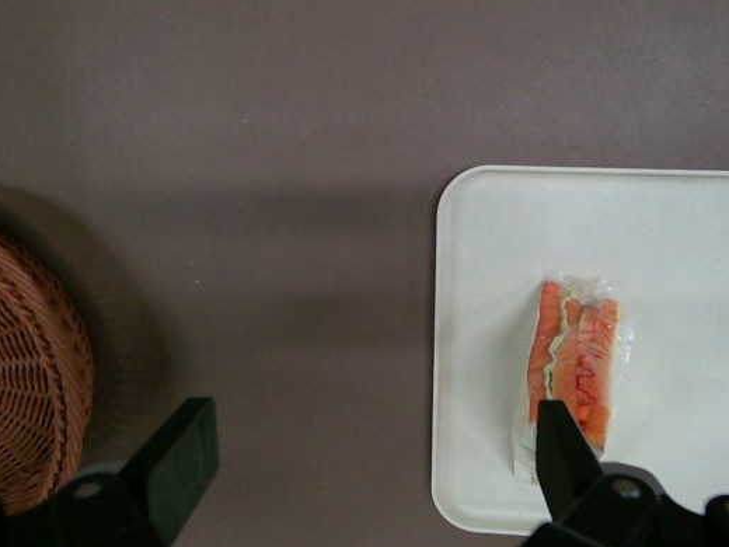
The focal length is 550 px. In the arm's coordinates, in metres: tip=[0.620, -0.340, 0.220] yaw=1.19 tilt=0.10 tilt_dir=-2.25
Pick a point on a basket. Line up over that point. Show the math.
Basket: at (18, 379)
Where the gripper would land: (432, 265)
Error right in the image ≈ -0.307 m
Error up in the image ≈ -0.084 m
Image right, in the arm's axes = (cos(yaw), sin(yaw)) = (cos(1.19), sin(1.19)) = (0.372, 0.928)
Image up, in the arm's axes = (-sin(yaw), cos(yaw)) = (-0.928, 0.372)
Move = error right * image right + error up * image up = -0.307 * (0.372, 0.928) + (-0.084) * (-0.928, 0.372) = (-0.036, -0.316) m
New position = tip + move = (0.620, -0.340) + (-0.036, -0.316) = (0.584, -0.656) m
Length of the move = sqrt((-0.036)^2 + (-0.316)^2) = 0.318 m
Lined up before moving (within 0.02 m)? 0.318 >= 0.02, so no
